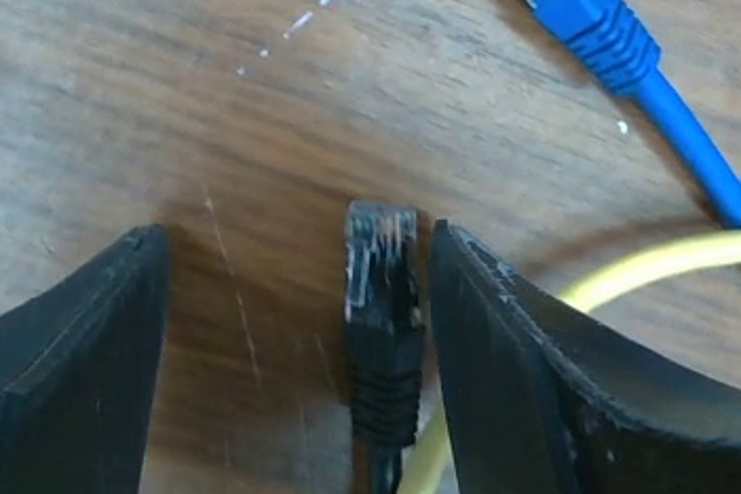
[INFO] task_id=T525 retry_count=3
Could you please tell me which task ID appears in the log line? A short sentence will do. The task ID is T525.
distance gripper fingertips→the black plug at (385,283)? Measured at the fingertips, my distance to the black plug at (385,283) is 18 mm.
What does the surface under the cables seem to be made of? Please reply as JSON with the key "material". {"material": "wood"}
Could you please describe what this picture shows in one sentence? A black cable connector lies between two dark gripper fingers on a scratched wooden surface, with a yellow cable and a blue cable to the right.
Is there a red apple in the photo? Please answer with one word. No
